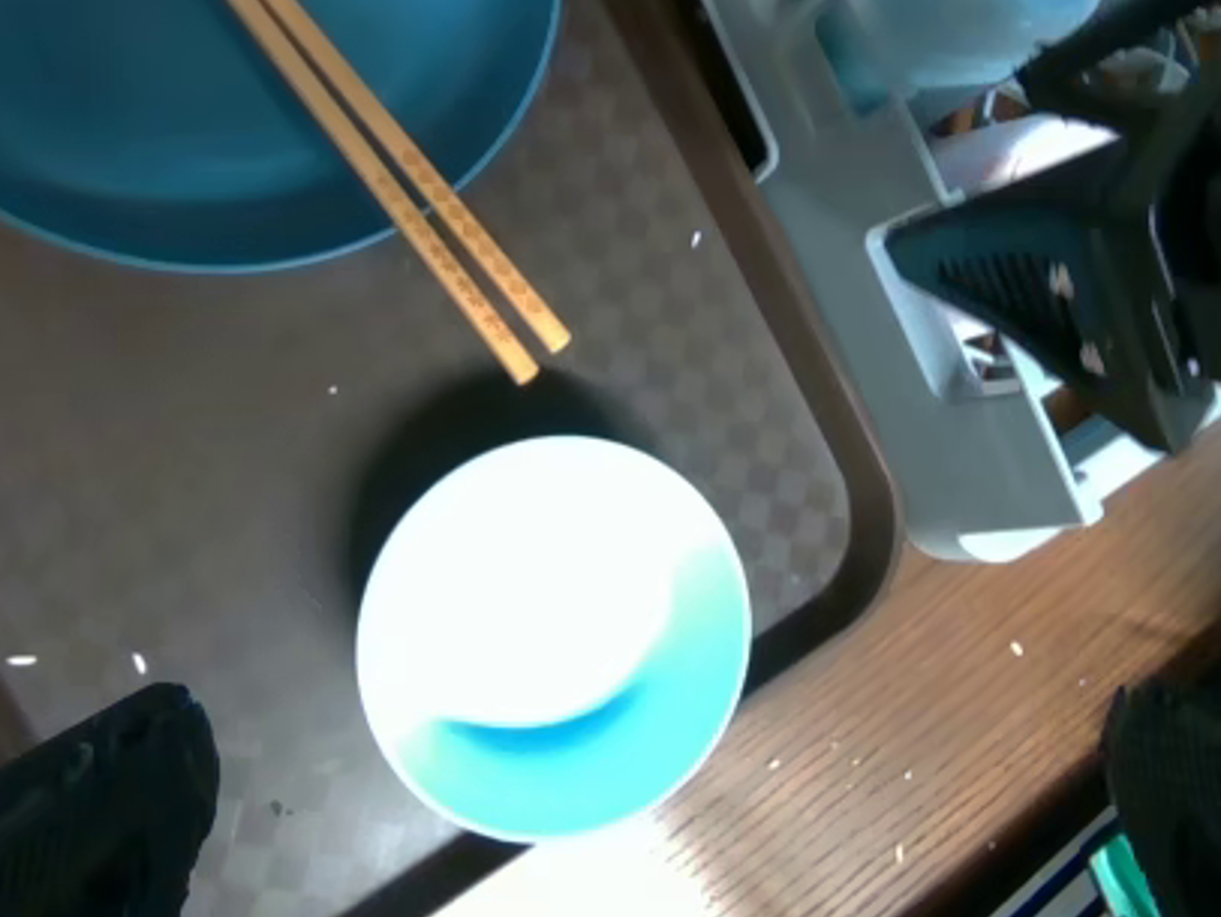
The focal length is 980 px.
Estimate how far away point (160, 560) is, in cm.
30.3
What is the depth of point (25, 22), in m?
0.297
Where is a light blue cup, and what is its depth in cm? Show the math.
Pixel: (530, 786)
Edge pixels: (554, 440), (554, 837)
Apparent span = 837 - 440 = 397 px
True span: about 12.0 cm
Depth = focal length * true span / apparent span = 980 * 12.0 / 397 = 29.6 cm
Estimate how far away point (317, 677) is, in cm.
31.6
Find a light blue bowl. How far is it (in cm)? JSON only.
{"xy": [28, 34], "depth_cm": 29.7}
